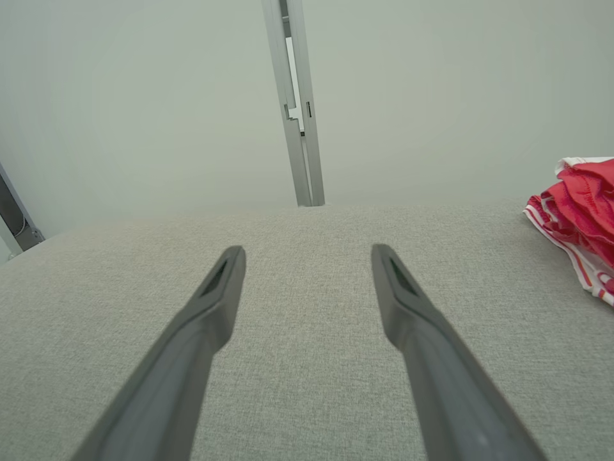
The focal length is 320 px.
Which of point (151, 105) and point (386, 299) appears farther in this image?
point (151, 105)

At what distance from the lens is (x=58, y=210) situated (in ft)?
3.450

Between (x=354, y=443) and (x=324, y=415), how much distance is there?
0.025 m

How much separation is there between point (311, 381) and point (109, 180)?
0.980 m

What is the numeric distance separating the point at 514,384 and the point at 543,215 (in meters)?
0.237

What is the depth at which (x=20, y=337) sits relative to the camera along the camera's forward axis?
0.324 meters

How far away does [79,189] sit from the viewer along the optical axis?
0.987m

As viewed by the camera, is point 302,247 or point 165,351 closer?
point 165,351

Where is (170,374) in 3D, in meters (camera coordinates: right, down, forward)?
(-0.028, 0.029, 0.063)

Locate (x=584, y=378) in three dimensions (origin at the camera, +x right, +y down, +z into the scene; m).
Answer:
(0.185, 0.098, 0.209)

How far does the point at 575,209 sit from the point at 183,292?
0.392 meters

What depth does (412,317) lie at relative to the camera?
8.1 cm

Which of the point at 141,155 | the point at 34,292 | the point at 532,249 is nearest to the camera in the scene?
the point at 532,249

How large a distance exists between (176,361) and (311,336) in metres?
0.215

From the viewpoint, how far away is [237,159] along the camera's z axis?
84.0 centimetres

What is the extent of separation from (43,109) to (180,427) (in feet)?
3.835

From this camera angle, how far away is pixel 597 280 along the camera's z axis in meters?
0.273

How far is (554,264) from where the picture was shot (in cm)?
30.8

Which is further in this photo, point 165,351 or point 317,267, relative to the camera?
point 317,267

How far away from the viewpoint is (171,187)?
0.923m

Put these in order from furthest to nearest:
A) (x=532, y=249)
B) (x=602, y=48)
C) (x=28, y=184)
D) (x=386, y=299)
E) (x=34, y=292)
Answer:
(x=28, y=184), (x=602, y=48), (x=34, y=292), (x=532, y=249), (x=386, y=299)

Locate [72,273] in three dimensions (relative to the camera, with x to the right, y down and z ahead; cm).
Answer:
(-33.2, 6.1, 43.2)

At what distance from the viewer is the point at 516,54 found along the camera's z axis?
0.621m
